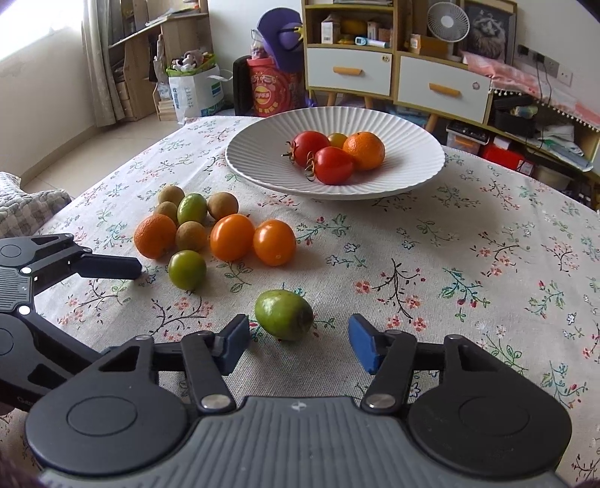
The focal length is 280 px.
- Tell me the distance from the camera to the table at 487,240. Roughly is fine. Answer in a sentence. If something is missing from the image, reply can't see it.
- The depth is 203 mm.
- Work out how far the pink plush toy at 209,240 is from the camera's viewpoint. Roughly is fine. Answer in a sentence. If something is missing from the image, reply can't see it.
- can't see it
